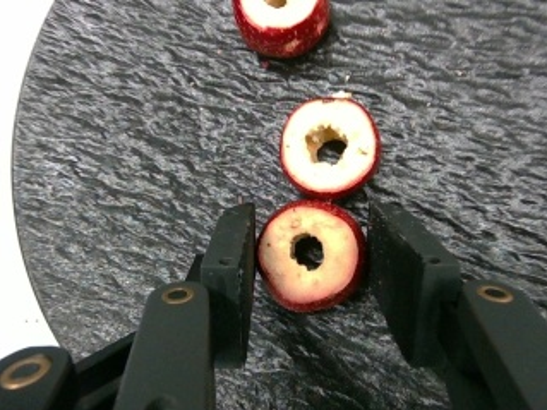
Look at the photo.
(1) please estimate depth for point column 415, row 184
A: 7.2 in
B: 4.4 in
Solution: B: 4.4 in
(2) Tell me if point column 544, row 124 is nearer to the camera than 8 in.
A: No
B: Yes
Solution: B: Yes
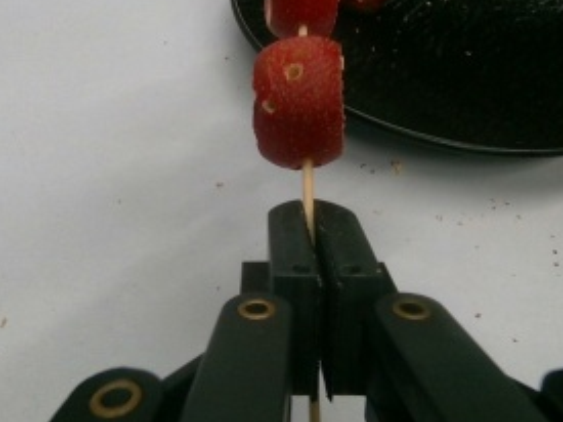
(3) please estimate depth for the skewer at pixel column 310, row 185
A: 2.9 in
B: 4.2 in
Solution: B: 4.2 in
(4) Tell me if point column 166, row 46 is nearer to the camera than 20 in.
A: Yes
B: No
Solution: A: Yes
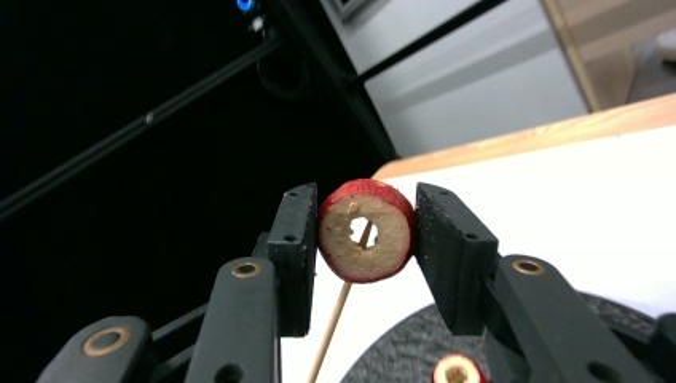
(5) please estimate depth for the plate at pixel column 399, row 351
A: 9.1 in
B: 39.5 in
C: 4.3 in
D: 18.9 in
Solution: A: 9.1 in
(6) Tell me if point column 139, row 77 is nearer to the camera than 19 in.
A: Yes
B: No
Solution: B: No
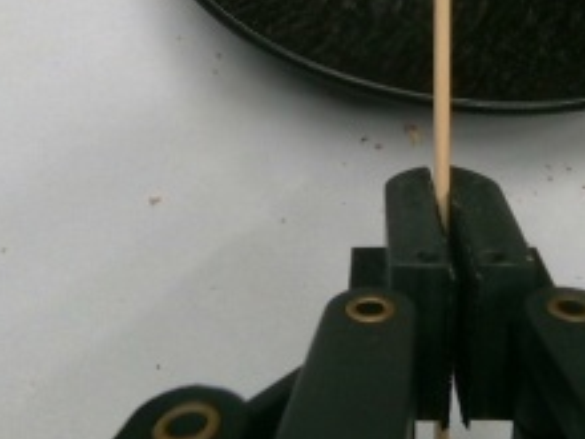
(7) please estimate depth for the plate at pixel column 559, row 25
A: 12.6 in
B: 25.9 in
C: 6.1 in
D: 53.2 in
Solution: C: 6.1 in
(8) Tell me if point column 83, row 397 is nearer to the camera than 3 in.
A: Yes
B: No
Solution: B: No
